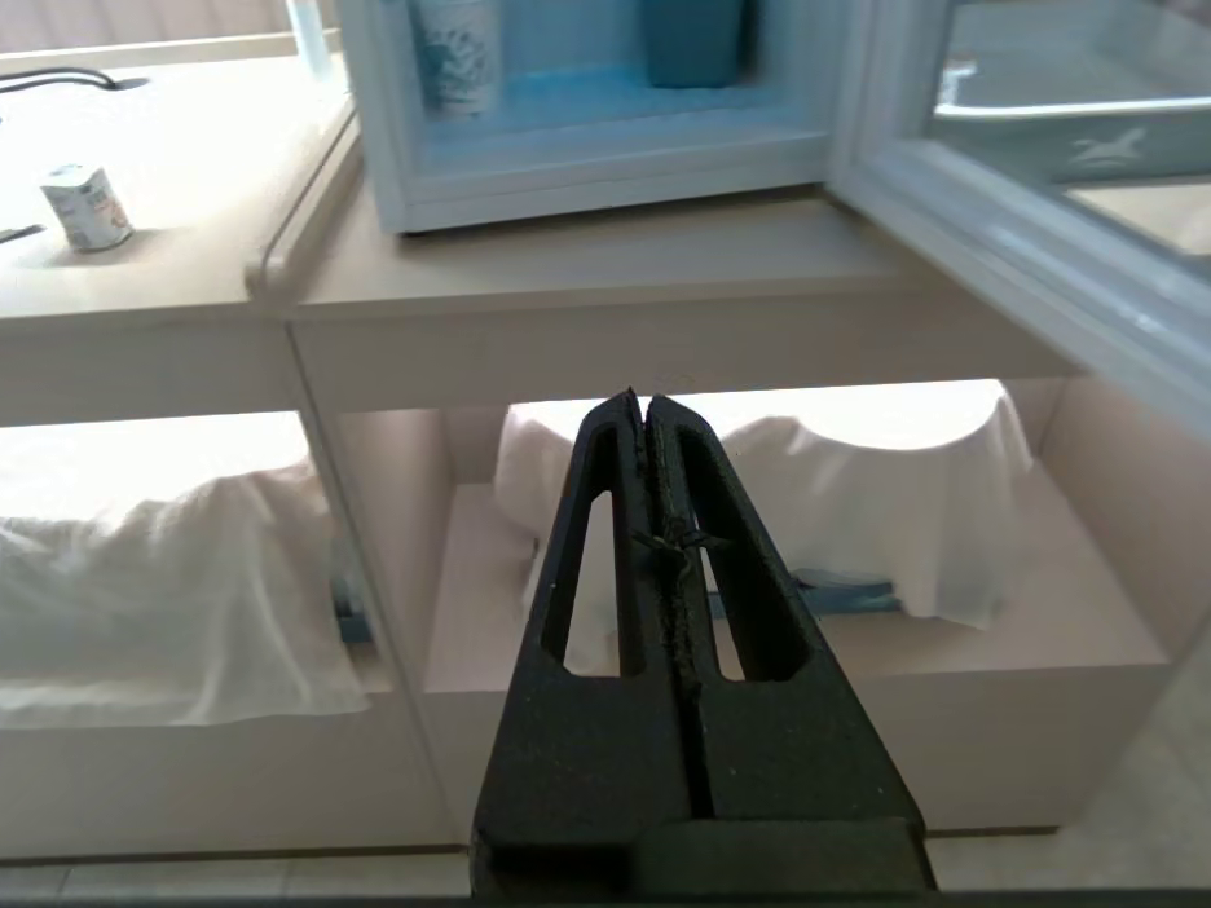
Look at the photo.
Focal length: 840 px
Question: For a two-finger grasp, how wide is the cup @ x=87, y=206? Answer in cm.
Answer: 4.8 cm.

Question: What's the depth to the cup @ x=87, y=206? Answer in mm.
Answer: 656 mm.

